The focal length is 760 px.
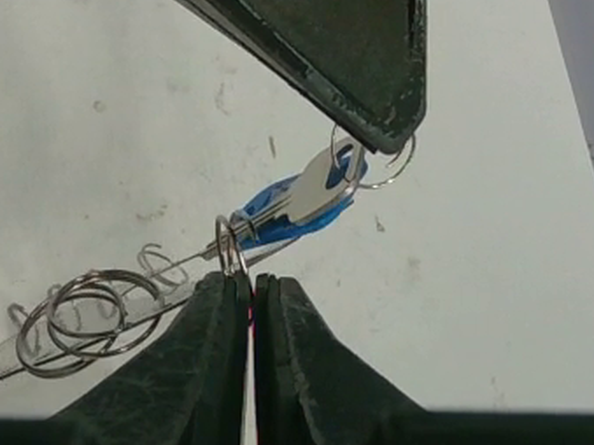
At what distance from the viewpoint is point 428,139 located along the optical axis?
1.782 feet

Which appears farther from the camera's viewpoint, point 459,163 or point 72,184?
point 459,163

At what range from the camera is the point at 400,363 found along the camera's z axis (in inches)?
18.92

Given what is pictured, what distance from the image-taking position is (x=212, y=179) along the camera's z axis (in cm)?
41.7

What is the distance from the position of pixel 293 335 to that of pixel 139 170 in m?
0.295

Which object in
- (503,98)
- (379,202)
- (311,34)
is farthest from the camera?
(503,98)

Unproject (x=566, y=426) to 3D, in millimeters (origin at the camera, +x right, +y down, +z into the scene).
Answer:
(12, 9, 35)

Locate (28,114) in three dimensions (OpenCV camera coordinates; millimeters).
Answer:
(-128, -52, 357)

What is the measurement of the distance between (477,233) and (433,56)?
0.135 metres

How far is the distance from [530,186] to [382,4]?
1.642ft

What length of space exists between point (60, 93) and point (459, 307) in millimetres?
303

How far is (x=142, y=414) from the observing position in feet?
0.263

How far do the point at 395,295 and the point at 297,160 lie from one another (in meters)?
0.109

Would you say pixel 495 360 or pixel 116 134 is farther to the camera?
pixel 495 360

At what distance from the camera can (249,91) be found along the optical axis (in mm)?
447

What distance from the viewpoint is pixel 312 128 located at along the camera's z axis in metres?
0.473

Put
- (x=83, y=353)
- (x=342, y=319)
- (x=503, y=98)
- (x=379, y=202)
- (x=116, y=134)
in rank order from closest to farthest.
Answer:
(x=83, y=353) < (x=116, y=134) < (x=342, y=319) < (x=379, y=202) < (x=503, y=98)

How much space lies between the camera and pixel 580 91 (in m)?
0.711

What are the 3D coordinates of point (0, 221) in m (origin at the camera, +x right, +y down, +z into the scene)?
(-0.134, 0.000, 0.339)

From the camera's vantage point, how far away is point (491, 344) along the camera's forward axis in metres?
0.539

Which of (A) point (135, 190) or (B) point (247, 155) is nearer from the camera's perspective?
(A) point (135, 190)

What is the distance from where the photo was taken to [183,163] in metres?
0.407

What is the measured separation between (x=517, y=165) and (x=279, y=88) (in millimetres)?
237
